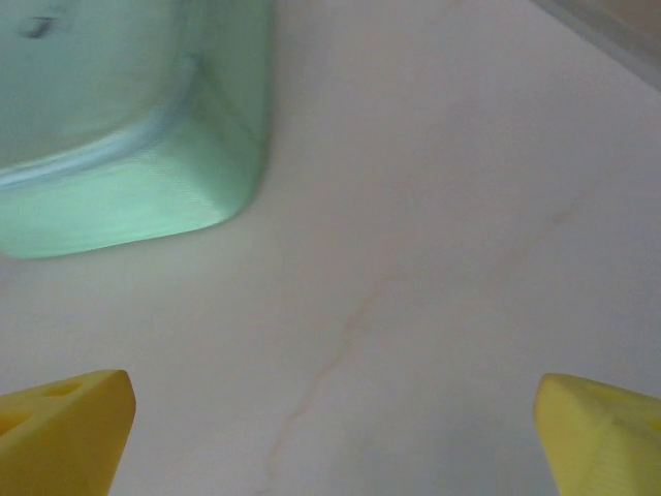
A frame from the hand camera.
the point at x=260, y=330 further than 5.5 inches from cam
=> yes
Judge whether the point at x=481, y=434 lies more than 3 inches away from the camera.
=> yes
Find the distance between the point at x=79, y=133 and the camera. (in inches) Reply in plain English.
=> I'd say 7.6 inches.
